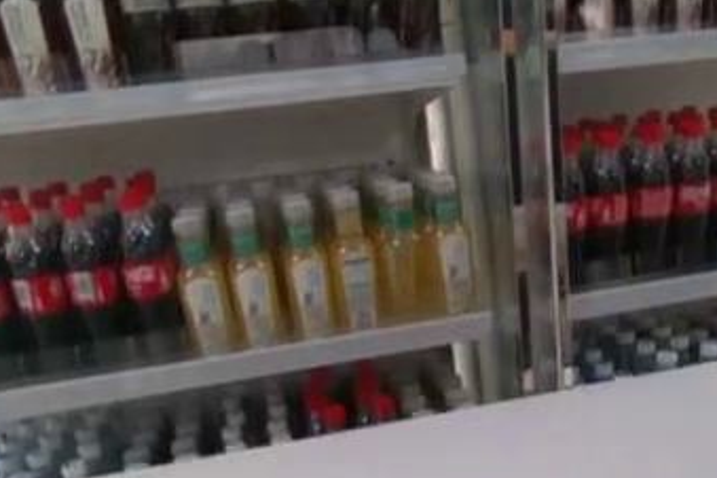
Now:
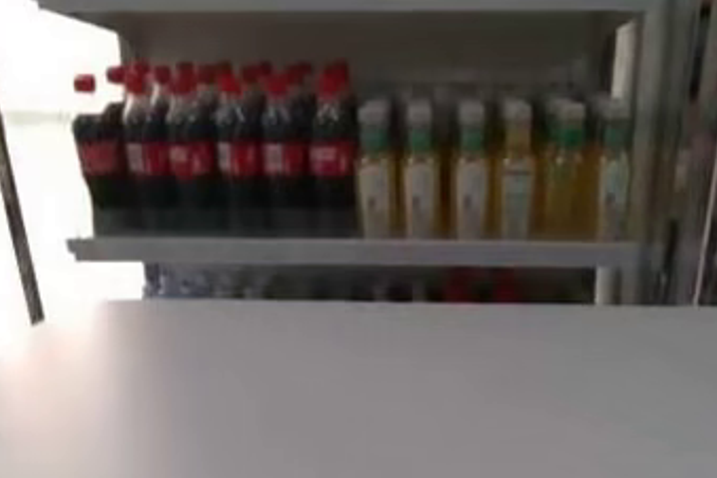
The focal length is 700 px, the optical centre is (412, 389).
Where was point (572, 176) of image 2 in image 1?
[411, 256]
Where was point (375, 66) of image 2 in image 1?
[183, 172]
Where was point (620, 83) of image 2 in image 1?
[439, 157]
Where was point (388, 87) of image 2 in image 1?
[201, 192]
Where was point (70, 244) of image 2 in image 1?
out of view
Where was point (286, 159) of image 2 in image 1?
[98, 286]
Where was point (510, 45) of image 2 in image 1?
[321, 133]
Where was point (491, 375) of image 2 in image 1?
out of view
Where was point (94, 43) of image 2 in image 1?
out of view
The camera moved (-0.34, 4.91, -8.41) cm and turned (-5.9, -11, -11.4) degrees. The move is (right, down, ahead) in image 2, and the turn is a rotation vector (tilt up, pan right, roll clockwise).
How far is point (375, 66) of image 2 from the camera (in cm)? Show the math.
Same point in image 1: (183, 172)
Lens distortion: small
With the camera's turn undone = (183, 172) rotated by (5.9, 11, 11.4) degrees = (372, 72)
Shift in y = 72 - 66 = 6 px, too small to triangulate
Depth ≈ 131.1 cm
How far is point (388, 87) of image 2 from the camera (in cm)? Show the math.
Same point in image 1: (201, 192)
Lens distortion: small
With the camera's turn undone = (201, 192) rotated by (5.9, 11, 11.4) degrees = (385, 95)
Shift in y = 95 - 87 = 8 px, too small to triangulate
Depth ≈ 127.0 cm
